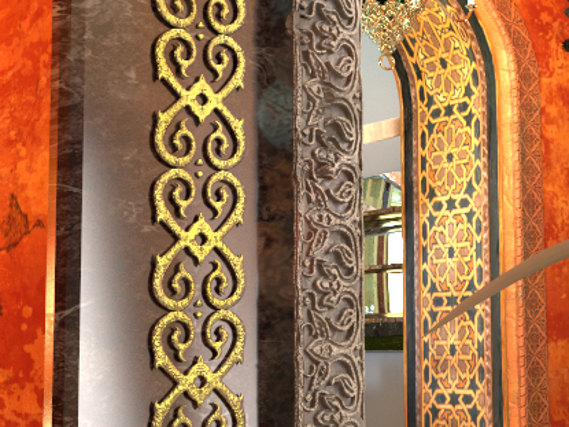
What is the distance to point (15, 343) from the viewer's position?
2933mm

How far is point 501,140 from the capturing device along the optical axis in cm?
787

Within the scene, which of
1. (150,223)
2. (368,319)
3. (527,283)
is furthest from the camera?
(368,319)

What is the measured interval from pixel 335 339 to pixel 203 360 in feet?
1.11

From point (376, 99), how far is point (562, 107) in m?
2.27

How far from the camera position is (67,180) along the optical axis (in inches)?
110

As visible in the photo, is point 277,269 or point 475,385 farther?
point 475,385

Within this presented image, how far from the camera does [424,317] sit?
8.50m

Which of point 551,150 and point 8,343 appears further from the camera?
point 551,150

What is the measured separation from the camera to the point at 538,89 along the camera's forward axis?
26.4 feet

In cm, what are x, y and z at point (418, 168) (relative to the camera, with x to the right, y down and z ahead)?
(100, -33, 863)

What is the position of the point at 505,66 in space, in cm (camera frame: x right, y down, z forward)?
(150, -101, 787)

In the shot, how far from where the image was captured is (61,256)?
2776mm

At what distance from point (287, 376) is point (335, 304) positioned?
0.72 ft

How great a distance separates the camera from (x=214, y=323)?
2.95m

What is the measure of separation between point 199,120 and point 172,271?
0.38m

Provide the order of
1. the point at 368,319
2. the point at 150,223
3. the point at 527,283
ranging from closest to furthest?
the point at 150,223
the point at 527,283
the point at 368,319

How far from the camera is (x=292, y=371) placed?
3053 mm

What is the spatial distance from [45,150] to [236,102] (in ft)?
1.58

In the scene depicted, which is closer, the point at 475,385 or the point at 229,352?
the point at 229,352

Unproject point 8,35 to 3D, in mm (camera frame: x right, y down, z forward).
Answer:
(-679, -449, 3083)

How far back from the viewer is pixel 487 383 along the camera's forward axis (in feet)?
25.9

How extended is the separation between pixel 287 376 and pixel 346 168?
0.55 metres
